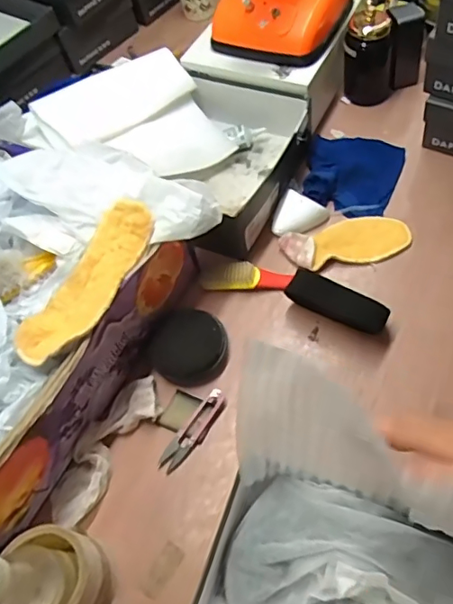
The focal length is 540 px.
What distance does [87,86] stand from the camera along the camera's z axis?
2.656 ft

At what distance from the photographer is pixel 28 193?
2.020 ft

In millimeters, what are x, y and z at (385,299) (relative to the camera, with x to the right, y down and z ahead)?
(205, -4, 678)

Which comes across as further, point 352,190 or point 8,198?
point 352,190

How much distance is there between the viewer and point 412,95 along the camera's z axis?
0.858 m

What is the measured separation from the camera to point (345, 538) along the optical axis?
1.579 feet

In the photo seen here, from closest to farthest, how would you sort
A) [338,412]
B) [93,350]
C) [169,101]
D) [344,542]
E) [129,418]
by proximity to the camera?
1. [338,412]
2. [344,542]
3. [93,350]
4. [129,418]
5. [169,101]

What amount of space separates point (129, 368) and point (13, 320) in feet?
0.473

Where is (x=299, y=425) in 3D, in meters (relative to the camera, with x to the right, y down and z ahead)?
(0.063, 0.103, 0.459)

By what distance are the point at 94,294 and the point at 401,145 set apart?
54.3 centimetres

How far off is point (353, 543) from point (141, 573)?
9.05 inches

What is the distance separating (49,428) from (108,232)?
0.214m

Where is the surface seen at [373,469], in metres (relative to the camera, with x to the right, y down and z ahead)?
(0.125, 0.140, 0.456)

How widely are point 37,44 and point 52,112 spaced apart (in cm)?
31.8

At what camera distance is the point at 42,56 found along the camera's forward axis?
3.324ft

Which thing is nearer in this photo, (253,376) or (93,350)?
(253,376)

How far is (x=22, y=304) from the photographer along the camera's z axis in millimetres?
619

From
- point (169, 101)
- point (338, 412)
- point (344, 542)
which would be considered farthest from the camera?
point (169, 101)

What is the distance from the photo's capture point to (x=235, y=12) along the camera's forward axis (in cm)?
77.7

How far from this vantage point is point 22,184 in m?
0.614

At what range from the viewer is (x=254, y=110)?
0.839 meters

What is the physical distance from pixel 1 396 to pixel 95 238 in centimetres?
18.5

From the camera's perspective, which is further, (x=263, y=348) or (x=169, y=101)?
(x=169, y=101)
